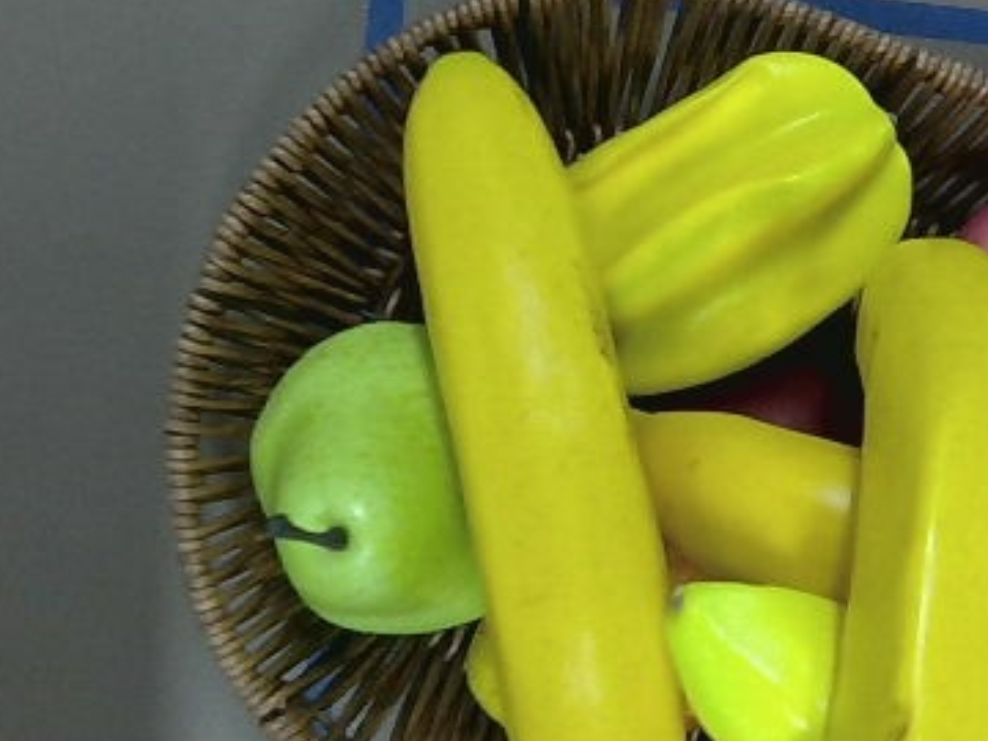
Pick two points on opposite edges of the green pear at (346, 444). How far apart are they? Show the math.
Actual span ≈ 6.9 cm
Opposite edges: (323, 340), (389, 634)
Span in the image = √((389 − 323)² + (634 − 340)²) = 301 px
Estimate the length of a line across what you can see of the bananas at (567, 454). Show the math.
Actual span ≈ 3.6 cm
Opposite edges: (460, 470), (636, 444)
Span in the image = √((636 − 460)² + (470 − 444)²) = 178 px
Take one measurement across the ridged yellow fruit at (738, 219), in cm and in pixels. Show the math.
Actual span ≈ 6.2 cm
Opposite edges: (673, 107), (804, 332)
Span in the image = √((804 − 673)² + (332 − 107)²) = 260 px
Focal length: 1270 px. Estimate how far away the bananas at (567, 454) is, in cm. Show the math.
Distance from the camera = focal length × actual span / span in the image = 1270 × 3.6 / 178 = 25.7 cm
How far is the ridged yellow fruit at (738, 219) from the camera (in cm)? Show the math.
Distance from the camera = focal length × actual span / span in the image = 1270 × 6.2 / 260 = 30.3 cm
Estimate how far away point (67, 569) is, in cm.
34.6
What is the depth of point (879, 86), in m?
0.330
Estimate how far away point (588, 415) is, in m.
0.253
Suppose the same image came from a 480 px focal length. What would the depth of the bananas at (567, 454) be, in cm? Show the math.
Distance from the camera = focal length × actual span / span in the image = 480 × 3.6 / 178 = 9.7 cm
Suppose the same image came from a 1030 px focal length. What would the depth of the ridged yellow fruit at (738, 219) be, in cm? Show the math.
Distance from the camera = focal length × actual span / span in the image = 1030 × 6.2 / 260 = 24.6 cm
